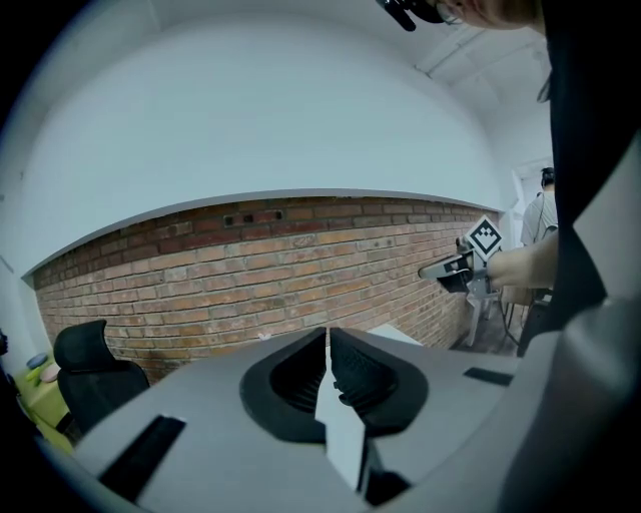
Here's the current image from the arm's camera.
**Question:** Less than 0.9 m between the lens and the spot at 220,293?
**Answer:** yes

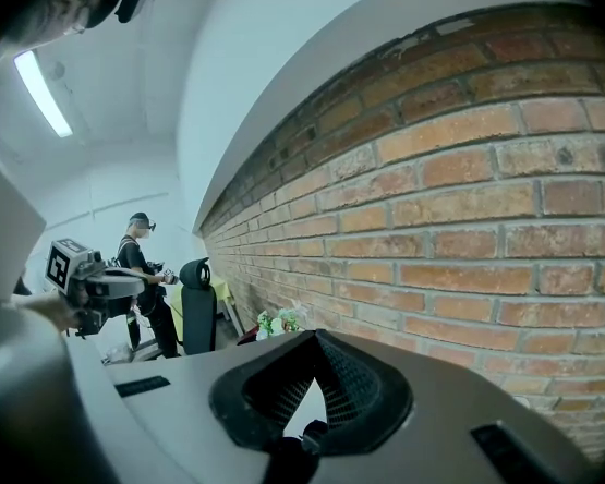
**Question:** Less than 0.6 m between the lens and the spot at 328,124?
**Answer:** yes

